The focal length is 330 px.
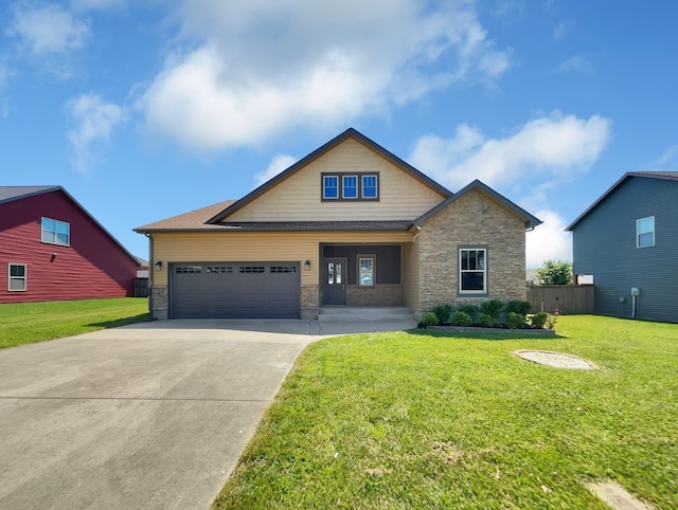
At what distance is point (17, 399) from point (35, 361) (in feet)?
8.36

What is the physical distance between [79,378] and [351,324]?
301 inches

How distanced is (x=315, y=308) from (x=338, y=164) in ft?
20.2

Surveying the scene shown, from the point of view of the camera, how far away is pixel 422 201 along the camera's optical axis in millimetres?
13609

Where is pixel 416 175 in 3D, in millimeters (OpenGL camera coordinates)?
(3237, 3325, -13523)

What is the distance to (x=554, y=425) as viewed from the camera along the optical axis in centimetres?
356

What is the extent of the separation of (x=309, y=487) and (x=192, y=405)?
239cm

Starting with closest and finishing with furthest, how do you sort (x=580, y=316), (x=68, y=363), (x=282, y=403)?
(x=282, y=403), (x=68, y=363), (x=580, y=316)

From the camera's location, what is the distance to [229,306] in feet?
41.5

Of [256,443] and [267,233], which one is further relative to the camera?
[267,233]

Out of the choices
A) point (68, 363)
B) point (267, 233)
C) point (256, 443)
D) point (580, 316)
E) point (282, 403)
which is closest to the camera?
point (256, 443)

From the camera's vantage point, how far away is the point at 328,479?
266cm

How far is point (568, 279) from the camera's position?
64.8ft

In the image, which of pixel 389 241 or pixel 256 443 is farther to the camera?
pixel 389 241

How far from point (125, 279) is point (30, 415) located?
25244 mm

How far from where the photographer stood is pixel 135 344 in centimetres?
816

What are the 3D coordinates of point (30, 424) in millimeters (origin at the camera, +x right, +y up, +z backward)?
(-3571, -1966, -3762)

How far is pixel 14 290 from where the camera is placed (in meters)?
17.6

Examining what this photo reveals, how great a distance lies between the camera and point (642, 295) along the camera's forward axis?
574 inches

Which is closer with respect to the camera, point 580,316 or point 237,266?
point 237,266

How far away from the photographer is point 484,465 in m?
2.86

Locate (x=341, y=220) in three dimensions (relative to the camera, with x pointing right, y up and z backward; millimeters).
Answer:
(110, 1431, -13523)

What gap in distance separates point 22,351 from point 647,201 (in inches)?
893
